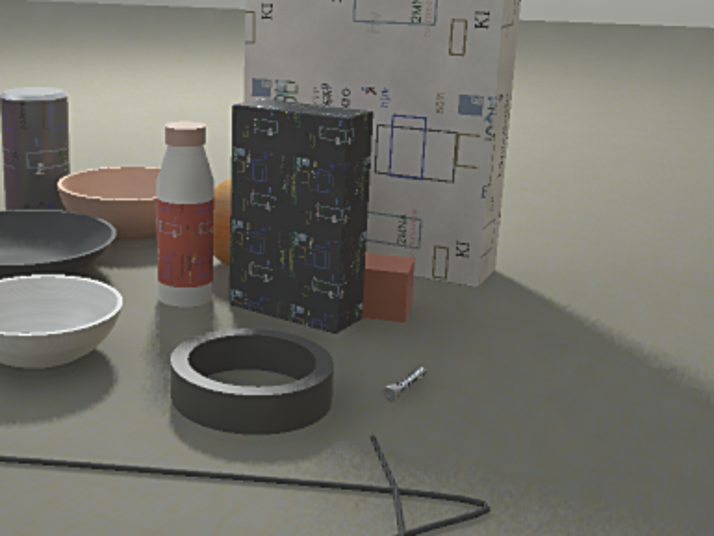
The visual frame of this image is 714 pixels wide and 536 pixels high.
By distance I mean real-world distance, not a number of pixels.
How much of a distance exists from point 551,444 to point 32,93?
58.7 cm

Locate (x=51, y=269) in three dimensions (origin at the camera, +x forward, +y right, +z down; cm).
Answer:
(70.1, -22.7, 0.2)

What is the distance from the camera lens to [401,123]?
2.564ft

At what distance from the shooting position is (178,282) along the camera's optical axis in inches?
27.93

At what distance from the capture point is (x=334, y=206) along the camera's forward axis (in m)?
0.66

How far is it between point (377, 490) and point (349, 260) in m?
0.22

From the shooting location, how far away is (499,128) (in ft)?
2.56

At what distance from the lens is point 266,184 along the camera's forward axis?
68.1 centimetres

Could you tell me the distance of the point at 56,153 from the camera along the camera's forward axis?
90.3 cm

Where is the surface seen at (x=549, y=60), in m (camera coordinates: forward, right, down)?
(2.409, 0.449, -0.495)

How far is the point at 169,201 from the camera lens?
2.270 feet

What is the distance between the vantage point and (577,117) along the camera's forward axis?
1609 millimetres
